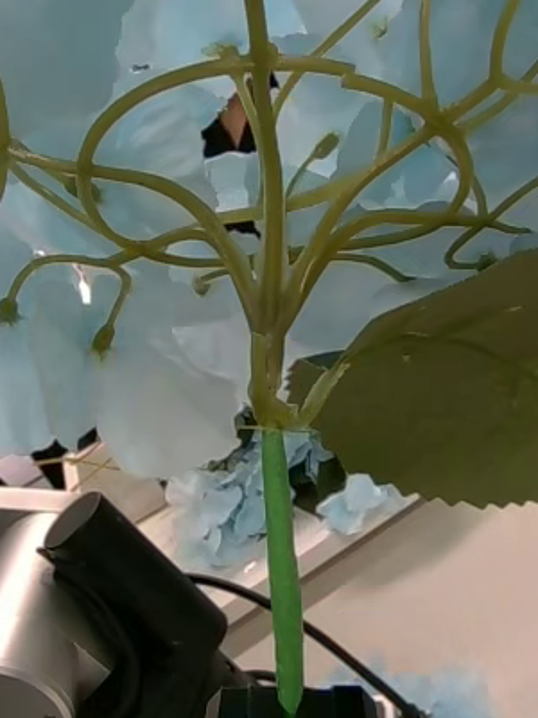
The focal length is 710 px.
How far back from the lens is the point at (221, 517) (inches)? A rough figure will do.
About 26 inches
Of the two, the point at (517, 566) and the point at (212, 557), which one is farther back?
The point at (212, 557)
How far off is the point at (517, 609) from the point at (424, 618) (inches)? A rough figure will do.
About 3 inches
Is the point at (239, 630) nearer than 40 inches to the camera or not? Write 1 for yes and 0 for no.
1
